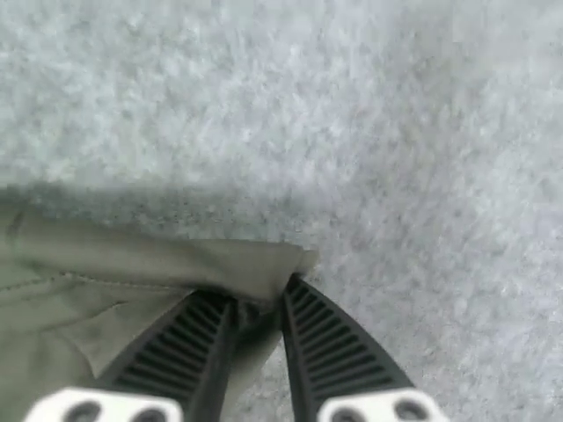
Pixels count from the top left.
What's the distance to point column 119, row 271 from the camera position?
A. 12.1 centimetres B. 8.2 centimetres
A. 12.1 centimetres

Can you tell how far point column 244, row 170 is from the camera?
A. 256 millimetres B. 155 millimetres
B. 155 millimetres

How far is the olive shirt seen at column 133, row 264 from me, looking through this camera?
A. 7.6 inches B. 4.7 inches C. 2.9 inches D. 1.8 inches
B. 4.7 inches

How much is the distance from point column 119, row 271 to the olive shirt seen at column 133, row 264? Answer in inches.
0.2 inches

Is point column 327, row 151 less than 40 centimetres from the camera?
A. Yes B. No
A. Yes

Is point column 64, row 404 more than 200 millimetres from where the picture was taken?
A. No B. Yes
A. No

